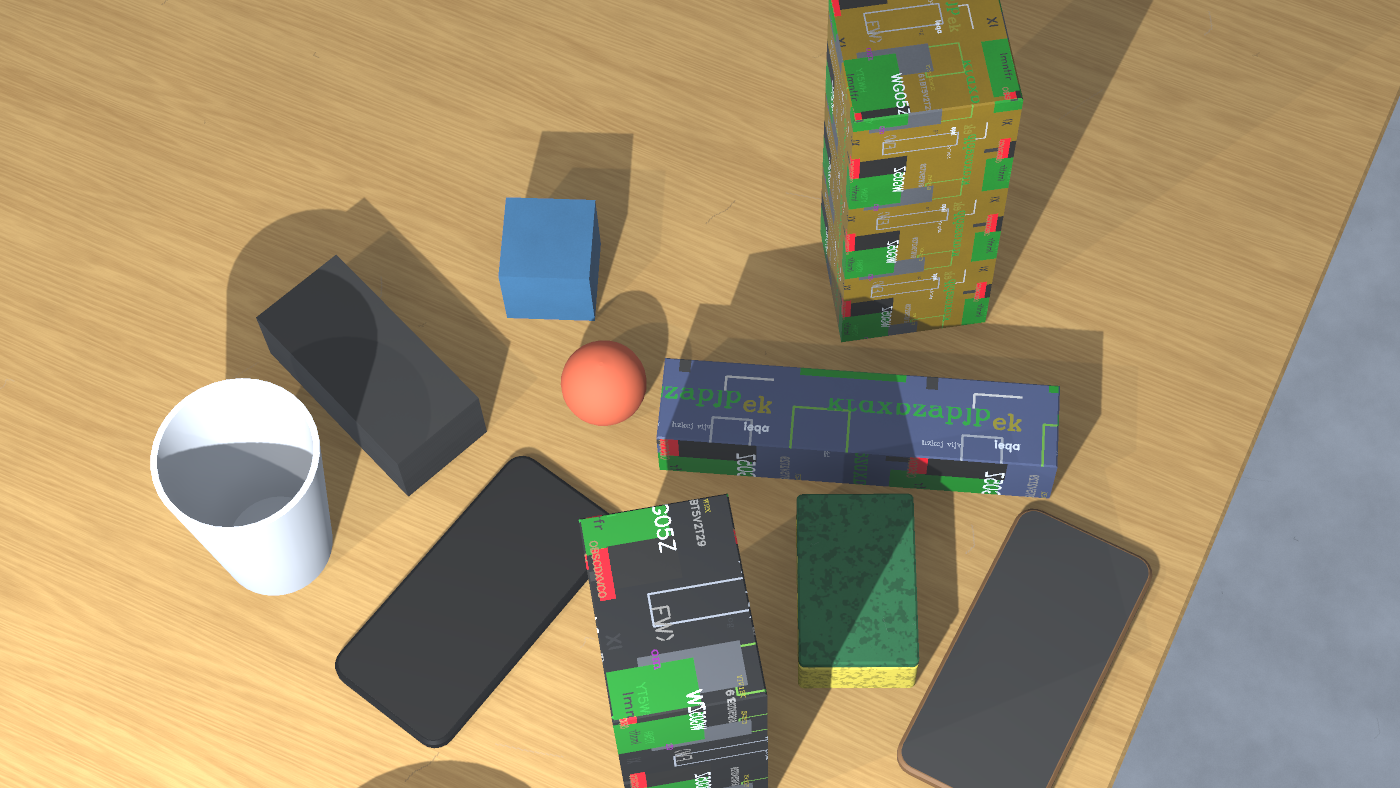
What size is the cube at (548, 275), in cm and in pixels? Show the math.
True size ≈ 6.1 cm
Edge pixels: (547, 318), (551, 199)
Size in the image = √((551 - 547)² + (318 - 199)²) = 119 px
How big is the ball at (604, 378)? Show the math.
True size ≈ 4.2 cm
Edge pixels: (604, 340), (604, 425)
Size in the image = 425 - 340 = 85 px
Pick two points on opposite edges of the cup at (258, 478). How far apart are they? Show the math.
True size ≈ 7.5 cm
Edge pixels: (196, 538), (315, 425)
Size in the image = √((315 - 196)² + (538 - 425)²) = 164 px
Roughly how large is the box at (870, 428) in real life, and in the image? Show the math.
True size ≈ 19.3 cm
Edge pixels: (659, 413), (1057, 442)
Size in the image = √((1057 - 659)² + (442 - 413)²) = 399 px
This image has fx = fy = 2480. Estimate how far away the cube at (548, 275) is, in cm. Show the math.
Distance from the camera = focal length · true size / size in the image = 2480 · 6.1 / 119 = 127.1 cm
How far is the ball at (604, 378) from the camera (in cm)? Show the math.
Distance from the camera = focal length · true size / size in the image = 2480 · 4.2 / 85 = 122.5 cm
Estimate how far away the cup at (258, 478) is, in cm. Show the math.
Distance from the camera = focal length · true size / size in the image = 2480 · 7.5 / 164 = 113.4 cm
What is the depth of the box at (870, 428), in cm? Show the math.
Distance from the camera = focal length · true size / size in the image = 2480 · 19.3 / 399 = 120.0 cm
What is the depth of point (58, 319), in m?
1.283
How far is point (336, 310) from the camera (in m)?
1.236
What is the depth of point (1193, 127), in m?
1.315
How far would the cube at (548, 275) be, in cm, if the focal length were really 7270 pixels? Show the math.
Distance from the camera = focal length · true size / size in the image = 7270 · 6.1 / 119 = 372.7 cm
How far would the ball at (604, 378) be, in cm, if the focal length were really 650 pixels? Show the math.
Distance from the camera = focal length · true size / size in the image = 650 · 4.2 / 85 = 32.1 cm
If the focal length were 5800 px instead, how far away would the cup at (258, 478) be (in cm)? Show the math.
Distance from the camera = focal length · true size / size in the image = 5800 · 7.5 / 164 = 265.2 cm
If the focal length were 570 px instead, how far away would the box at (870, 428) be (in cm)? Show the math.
Distance from the camera = focal length · true size / size in the image = 570 · 19.3 / 399 = 27.6 cm
